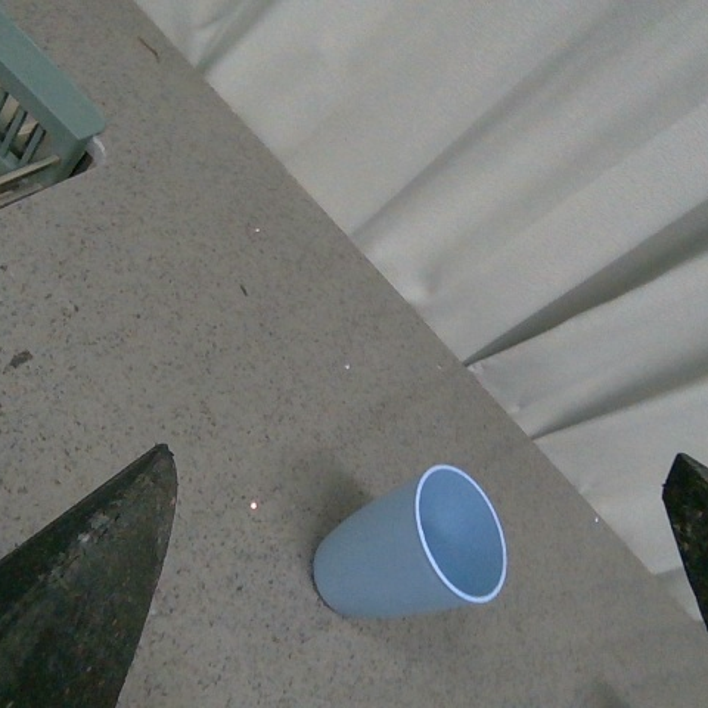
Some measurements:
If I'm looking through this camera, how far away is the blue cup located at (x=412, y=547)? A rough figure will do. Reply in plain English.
The range from the camera to the blue cup located at (x=412, y=547) is 0.31 meters.
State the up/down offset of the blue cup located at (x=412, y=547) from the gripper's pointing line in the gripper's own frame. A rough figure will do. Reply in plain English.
The tool-frame vertical offset from the gripper line to the blue cup located at (x=412, y=547) comes out to 0.17 meters down.
